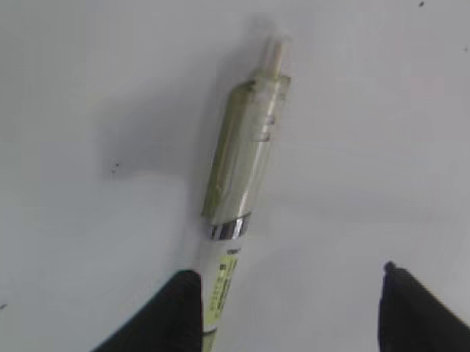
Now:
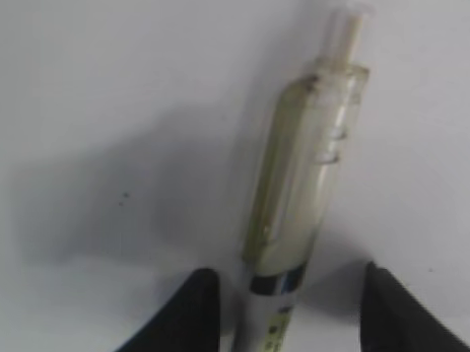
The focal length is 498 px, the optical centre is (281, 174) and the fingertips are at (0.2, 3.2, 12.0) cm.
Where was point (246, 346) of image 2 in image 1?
[202, 280]
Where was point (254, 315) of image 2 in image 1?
[209, 256]
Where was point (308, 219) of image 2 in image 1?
[249, 181]
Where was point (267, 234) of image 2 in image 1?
[220, 193]
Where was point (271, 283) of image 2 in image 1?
[223, 229]
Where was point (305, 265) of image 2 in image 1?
[249, 214]
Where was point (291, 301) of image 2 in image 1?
[238, 244]
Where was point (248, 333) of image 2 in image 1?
[202, 269]
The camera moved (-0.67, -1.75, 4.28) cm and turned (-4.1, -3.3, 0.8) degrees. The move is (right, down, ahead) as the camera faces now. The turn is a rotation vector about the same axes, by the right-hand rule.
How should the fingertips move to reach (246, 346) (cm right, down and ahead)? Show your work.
In image 1: (202, 280)
Lens distortion: small
Without the rotation = (202, 280) rotated by (4.1, 3.3, -0.8) degrees = (233, 243)
Disparity in y = 243 - 346 = -103 px
Pixels from centre = 243 - 174 = 69 px
Depth = (focal length * move down - pixels from centre * move ahead) / disparity = (498 * (-1.75) - 69 * 4.28) / (-103) = (-871.5 - 295.32) / (-103) = -1166.82 / (-103) = 11.3 cm
Right of the camera = (x - centre x) * depth / focal length = (246 - 281) * 11.3 / 498 = -0.8 cm
Down from the camera = (y - centre y) * depth / focal length = (346 - 174) * 11.3 / 498 = 3.9 cm
From the fingertips = (right, down, depth) - fingertips = (-0.8, 3.9, 11.3) - (0.2, 3.2, 12.0) = (-1.0, 0.7, -0.7) cm
Is that point where the fingertips would close? yes
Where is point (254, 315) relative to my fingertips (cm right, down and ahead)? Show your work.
In image 1: (209, 256)
Lens distortion: small
Without the rotation = (209, 256) rotated by (4.1, 3.3, -0.8) degrees = (239, 220)
Disparity in y = 220 - 315 = -95 px
Pixels from centre = 220 - 174 = 46 px
Depth = (focal length * move down - pixels from centre * move ahead) / disparity = (498 * (-1.75) - 46 * 4.28) / (-95) = (-871.5 - 196.88) / (-95) = -1068.38 / (-95) = 11.2 cm
Right of the camera = (x - centre x) * depth / focal length = (254 - 281) * 11.2 / 498 = -0.6 cm
Down from the camera = (y - centre y) * depth / focal length = (315 - 174) * 11.2 / 498 = 3.2 cm
From the fingertips = (right, down, depth) - fingertips = (-0.6, 3.2, 11.2) - (0.2, 3.2, 12.0) = (-0.8, 0.0, -0.8) cm
Is that point where the fingertips would close? yes
